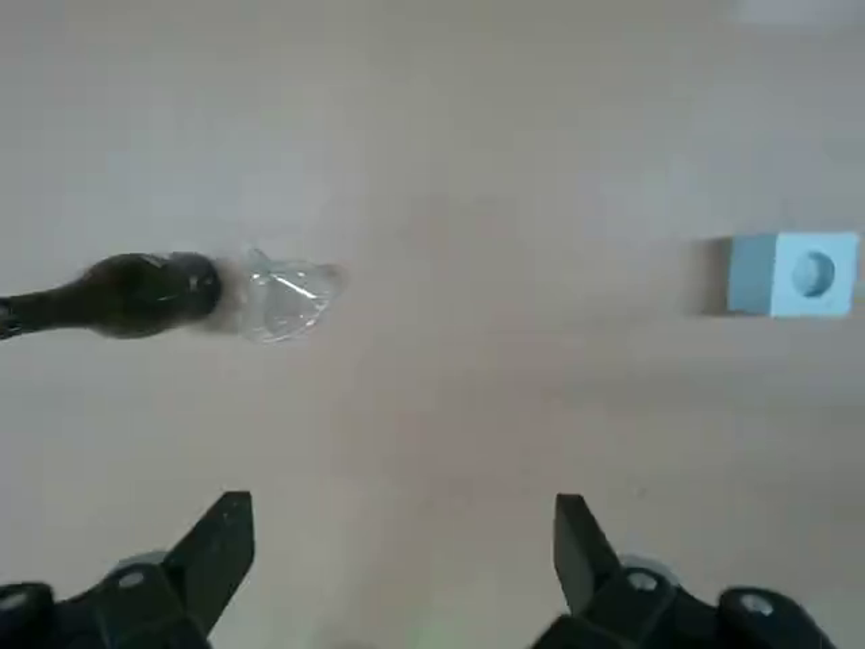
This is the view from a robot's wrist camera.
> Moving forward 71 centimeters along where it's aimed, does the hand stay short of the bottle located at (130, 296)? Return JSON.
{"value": false}
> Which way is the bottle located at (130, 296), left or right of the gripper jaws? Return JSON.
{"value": "left"}
